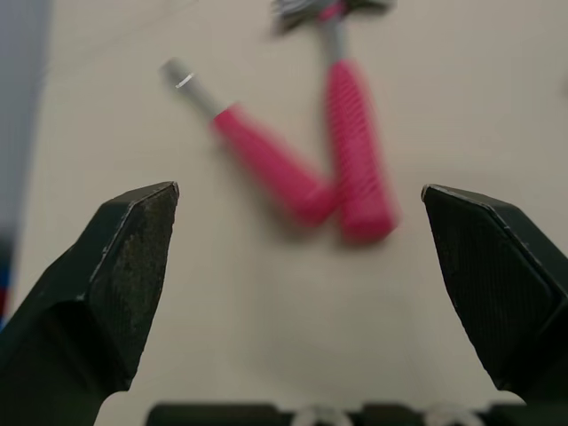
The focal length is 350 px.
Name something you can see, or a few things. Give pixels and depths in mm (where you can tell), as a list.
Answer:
- screwdriver [266,152]
- hammer [351,143]: 177 mm

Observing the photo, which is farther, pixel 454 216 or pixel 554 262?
pixel 454 216

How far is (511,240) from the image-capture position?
0.210 ft

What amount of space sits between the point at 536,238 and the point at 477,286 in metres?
0.01

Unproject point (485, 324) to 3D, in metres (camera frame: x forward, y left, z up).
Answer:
(0.070, -0.041, -0.023)

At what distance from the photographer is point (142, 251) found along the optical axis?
0.07 m

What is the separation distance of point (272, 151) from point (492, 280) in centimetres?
13.5

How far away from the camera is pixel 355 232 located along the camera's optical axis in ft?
0.49

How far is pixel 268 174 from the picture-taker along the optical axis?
0.574ft

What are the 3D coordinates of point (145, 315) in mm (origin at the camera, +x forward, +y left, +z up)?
(73, 30, -22)

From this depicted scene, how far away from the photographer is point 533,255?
0.197ft

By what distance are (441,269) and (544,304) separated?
3.2cm

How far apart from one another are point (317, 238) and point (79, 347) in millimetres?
115

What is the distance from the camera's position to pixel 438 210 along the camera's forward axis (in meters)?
0.09

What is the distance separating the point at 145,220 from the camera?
0.244 ft

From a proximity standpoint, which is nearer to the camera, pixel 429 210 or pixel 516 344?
pixel 516 344

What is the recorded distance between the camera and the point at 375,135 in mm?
189
